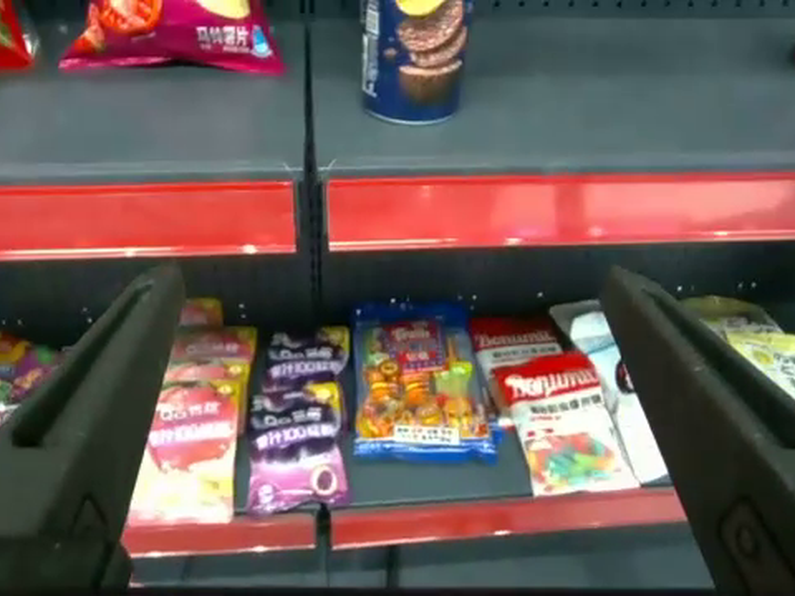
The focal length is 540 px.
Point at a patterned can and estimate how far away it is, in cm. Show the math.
Location: (416, 30)
Opposite edges: (363, 62), (462, 62)
Size in pixels = 462 - 363 = 99 px
Actual size ~ 6.3 cm
Distance from the camera = focal length * actual size / size in pixels = 540 * 6.3 / 99 = 34.4 cm
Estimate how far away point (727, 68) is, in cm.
44.4
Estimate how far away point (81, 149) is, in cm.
31.6
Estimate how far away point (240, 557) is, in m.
0.62
